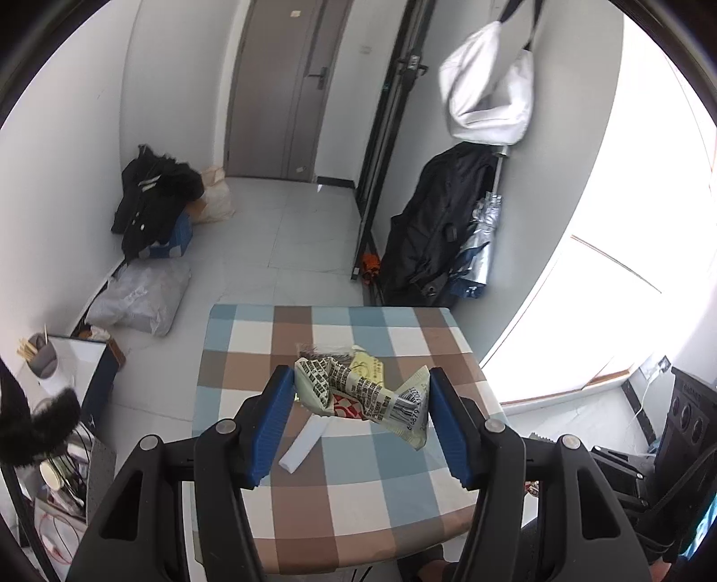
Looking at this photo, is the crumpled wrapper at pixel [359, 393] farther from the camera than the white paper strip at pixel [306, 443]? no
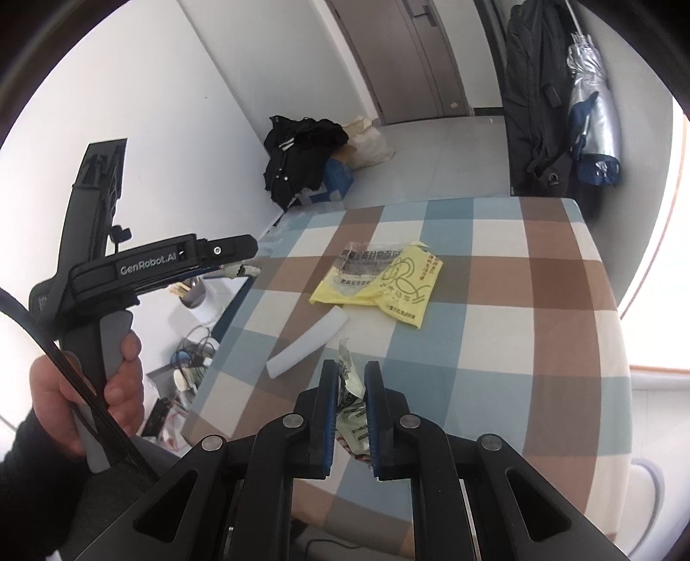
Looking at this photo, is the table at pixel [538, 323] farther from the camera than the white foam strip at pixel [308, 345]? no
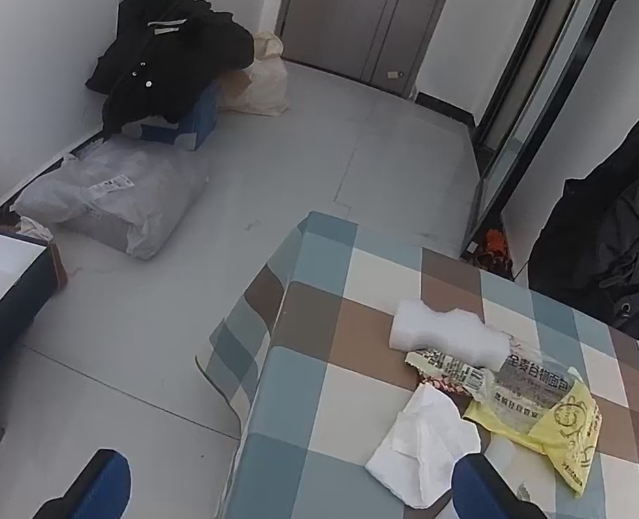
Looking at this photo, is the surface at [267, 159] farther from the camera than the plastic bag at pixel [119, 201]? yes
